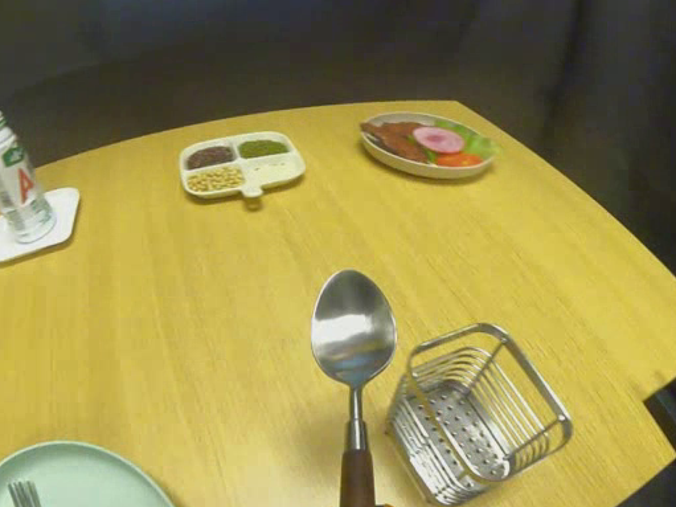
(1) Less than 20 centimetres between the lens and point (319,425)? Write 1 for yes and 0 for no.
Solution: 0
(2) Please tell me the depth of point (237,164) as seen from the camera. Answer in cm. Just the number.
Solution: 55.5
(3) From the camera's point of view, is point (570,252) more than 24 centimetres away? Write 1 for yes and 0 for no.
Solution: 1
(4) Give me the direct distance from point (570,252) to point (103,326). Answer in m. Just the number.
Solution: 0.500
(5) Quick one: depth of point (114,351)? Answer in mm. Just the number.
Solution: 322
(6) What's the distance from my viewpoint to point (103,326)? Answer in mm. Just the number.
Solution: 343
